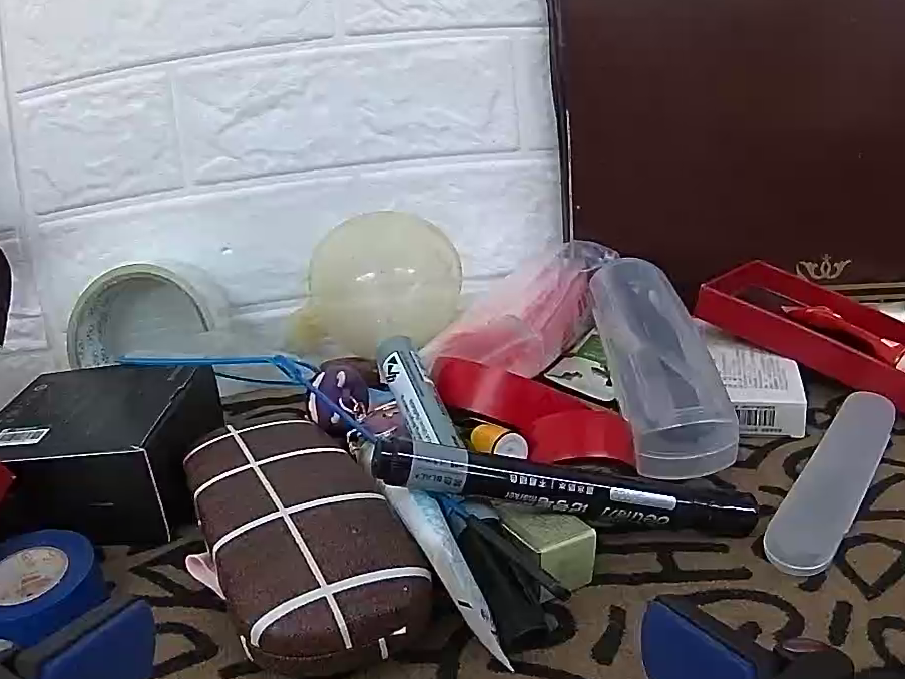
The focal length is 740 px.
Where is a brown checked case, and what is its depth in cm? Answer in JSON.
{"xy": [312, 539], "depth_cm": 21.2}
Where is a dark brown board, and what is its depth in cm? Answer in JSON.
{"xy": [871, 118], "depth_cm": 38.4}
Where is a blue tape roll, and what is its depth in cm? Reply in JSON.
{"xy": [30, 582], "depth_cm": 23.0}
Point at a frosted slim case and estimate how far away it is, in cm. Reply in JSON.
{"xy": [834, 479], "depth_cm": 25.5}
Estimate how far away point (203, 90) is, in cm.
36.8
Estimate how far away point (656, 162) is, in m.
0.39
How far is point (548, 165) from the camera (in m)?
0.40
